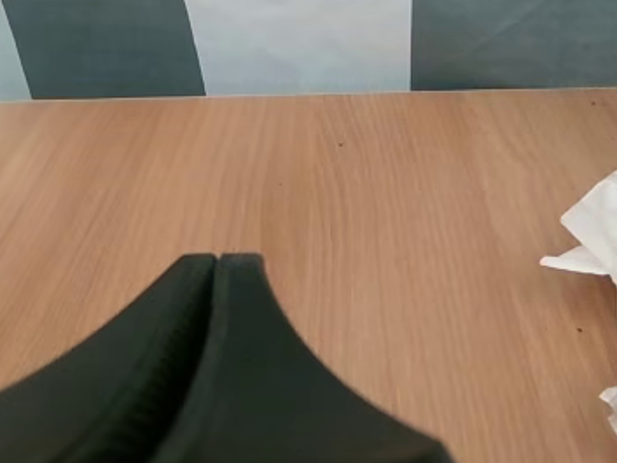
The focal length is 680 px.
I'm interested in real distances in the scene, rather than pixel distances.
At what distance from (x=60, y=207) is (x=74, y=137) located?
76mm

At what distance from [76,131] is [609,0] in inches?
13.63

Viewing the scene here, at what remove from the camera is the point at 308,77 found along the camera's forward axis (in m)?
0.461

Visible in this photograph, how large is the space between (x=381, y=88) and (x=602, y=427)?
0.889ft

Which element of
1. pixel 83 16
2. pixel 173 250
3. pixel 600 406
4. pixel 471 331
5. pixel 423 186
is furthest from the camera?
pixel 83 16

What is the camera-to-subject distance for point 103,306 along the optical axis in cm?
30.7

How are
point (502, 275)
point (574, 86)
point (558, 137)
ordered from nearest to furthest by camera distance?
1. point (502, 275)
2. point (558, 137)
3. point (574, 86)

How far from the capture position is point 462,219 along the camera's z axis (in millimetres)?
340

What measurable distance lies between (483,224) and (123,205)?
18.8 centimetres

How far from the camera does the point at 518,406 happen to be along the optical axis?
0.256 metres

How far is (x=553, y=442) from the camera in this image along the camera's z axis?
0.244 m

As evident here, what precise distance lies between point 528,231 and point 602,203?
0.068m

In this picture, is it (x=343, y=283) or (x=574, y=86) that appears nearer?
(x=343, y=283)

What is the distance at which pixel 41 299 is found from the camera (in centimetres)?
31.3

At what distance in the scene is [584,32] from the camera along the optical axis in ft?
1.372

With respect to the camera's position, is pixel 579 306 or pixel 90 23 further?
pixel 90 23

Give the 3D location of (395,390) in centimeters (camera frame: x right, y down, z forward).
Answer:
(3.3, 5.9, 26.4)

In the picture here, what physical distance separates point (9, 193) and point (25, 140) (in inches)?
2.30

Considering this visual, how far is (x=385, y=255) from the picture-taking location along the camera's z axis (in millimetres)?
322

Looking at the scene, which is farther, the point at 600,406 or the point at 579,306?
the point at 579,306

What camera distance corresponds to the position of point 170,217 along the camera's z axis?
354 mm

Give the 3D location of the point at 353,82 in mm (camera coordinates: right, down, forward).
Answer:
(31, -101, 455)

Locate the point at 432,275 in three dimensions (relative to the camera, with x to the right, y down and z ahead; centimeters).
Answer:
(5.6, 1.9, 31.0)
